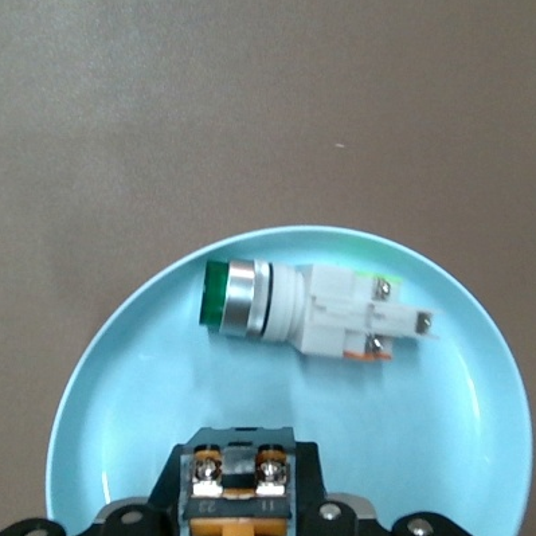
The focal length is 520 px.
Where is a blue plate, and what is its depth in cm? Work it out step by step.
Pixel: (112, 391)
Opposite edges: (73, 373), (526, 397)
Apparent size = sqrt((526 - 73)**2 + (397 - 373)**2) = 454 px
Actual size ~ 17.3 cm
Depth = focal length * actual size / apparent size = 520 * 17.3 / 454 = 19.8 cm
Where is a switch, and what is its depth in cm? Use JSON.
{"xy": [235, 495], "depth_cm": 13.2}
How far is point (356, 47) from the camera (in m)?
0.207
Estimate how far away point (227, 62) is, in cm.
19.9
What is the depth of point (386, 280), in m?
0.180
